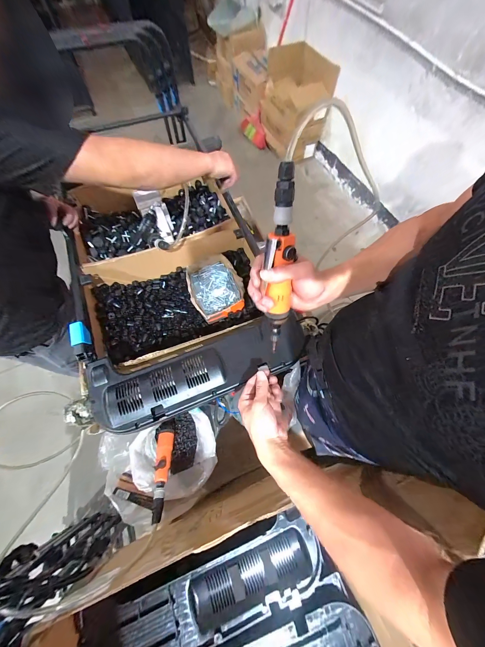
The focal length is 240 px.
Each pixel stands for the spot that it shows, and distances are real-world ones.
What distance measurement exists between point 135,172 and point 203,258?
35.5 cm

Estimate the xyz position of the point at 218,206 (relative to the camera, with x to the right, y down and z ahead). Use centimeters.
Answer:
(-8.2, -41.1, 84.0)

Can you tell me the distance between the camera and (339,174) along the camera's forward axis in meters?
2.122

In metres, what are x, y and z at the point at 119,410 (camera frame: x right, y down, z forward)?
(-0.245, 0.174, 0.478)

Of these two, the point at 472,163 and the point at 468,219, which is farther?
the point at 472,163

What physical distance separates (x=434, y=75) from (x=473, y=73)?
29.6 centimetres

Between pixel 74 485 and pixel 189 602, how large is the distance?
41.65 inches

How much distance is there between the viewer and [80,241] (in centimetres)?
71.8

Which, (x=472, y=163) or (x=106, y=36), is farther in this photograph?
(x=472, y=163)

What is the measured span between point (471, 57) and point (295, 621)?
7.032 ft

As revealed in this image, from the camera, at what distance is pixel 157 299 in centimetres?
77.7

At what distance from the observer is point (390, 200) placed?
1.698 m

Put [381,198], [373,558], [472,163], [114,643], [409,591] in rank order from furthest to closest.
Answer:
[381,198], [472,163], [114,643], [373,558], [409,591]

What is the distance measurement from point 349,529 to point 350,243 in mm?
1972

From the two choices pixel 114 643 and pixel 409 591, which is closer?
pixel 409 591

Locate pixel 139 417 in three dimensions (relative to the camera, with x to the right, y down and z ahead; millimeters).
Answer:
(-207, 187, 479)

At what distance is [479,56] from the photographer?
109.6 cm

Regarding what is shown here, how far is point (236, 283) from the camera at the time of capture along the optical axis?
2.508 feet

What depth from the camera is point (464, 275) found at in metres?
0.202

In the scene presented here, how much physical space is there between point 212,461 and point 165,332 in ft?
1.277

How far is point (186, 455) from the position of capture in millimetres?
701

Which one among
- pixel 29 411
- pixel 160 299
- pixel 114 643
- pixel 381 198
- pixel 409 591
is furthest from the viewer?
pixel 381 198

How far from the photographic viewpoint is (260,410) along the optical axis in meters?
0.405
